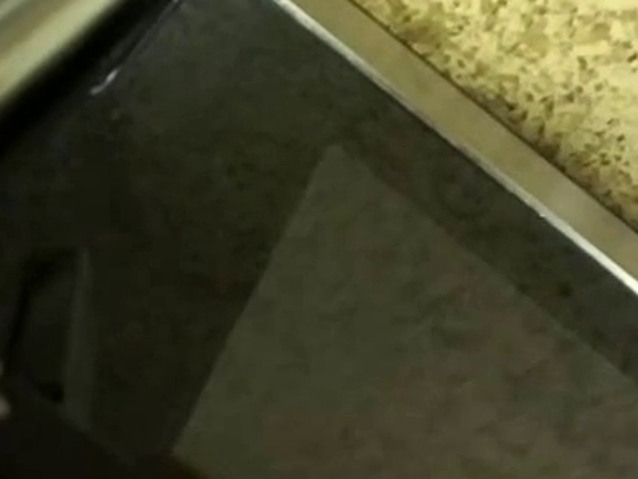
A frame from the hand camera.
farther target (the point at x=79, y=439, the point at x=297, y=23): the point at x=297, y=23
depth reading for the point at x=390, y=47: 33.2 centimetres
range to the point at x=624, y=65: 33.2 centimetres
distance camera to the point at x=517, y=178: 33.8 centimetres
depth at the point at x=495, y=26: 33.5 centimetres
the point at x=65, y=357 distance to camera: 12.8 centimetres
